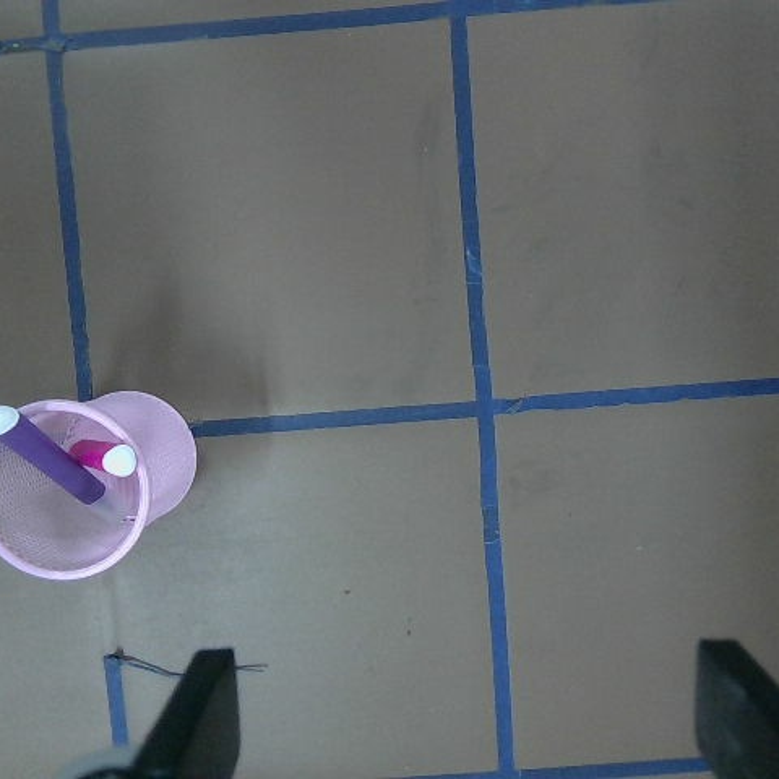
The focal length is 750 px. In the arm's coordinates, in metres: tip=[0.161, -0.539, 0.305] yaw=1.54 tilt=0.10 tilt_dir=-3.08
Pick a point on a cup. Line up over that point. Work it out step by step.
Cup: at (36, 542)
Spot straight below the gripper: (432, 476)
Offset right in the picture ≈ -0.209 m
Offset up in the picture ≈ -0.019 m
Picture right, in the arm's axes = (cos(yaw), sin(yaw)) = (cos(1.54), sin(1.54)) = (0.031, 1.000)
Picture up, in the arm's axes = (-sin(yaw), cos(yaw)) = (-1.000, 0.031)
Move = offset right × picture right + offset up × picture up = -0.209 × (0.031, 1.000) + (-0.019) × (-1.000, 0.031) = (0.013, -0.210) m
Target = tip + move = (0.161, -0.539) + (0.013, -0.210) = (0.174, -0.749) m
Distance to move = √(0.013² + (-0.210)²) = 0.210 m
Lined up already (within 0.02 m)? 0.210 ≥ 0.02, so no
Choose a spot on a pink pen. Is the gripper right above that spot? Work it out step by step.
Pink pen: at (91, 455)
Spot straight below the gripper: (432, 476)
Offset right in the picture ≈ -0.180 m
Offset up in the picture ≈ 0.025 m
Picture right, in the arm's axes = (cos(yaw), sin(yaw)) = (cos(1.54), sin(1.54)) = (0.031, 1.000)
Picture up, in the arm's axes = (-sin(yaw), cos(yaw)) = (-1.000, 0.031)
Move = offset right × picture right + offset up × picture up = -0.180 × (0.031, 1.000) + 0.025 × (-1.000, 0.031) = (-0.031, -0.179) m
Target = tip + move = (0.161, -0.539) + (-0.031, -0.179) = (0.130, -0.718) m
Distance to move = √((-0.031)² + (-0.179)²) = 0.182 m
Lined up (within 0.02 m)? 0.182 ≥ 0.02, so no
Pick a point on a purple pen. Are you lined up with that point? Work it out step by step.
Purple pen: at (47, 455)
Spot straight below the gripper: (432, 476)
Offset right in the picture ≈ -0.193 m
Offset up in the picture ≈ 0.027 m
Picture right, in the arm's axes = (cos(yaw), sin(yaw)) = (cos(1.54), sin(1.54)) = (0.031, 1.000)
Picture up, in the arm's axes = (-sin(yaw), cos(yaw)) = (-1.000, 0.031)
Move = offset right × picture right + offset up × picture up = -0.193 × (0.031, 1.000) + 0.027 × (-1.000, 0.031) = (-0.033, -0.192) m
Target = tip + move = (0.161, -0.539) + (-0.033, -0.192) = (0.128, -0.731) m
Distance to move = √((-0.033)² + (-0.192)²) = 0.195 m
Lined up (within 0.02 m)? 0.195 ≥ 0.02, so no
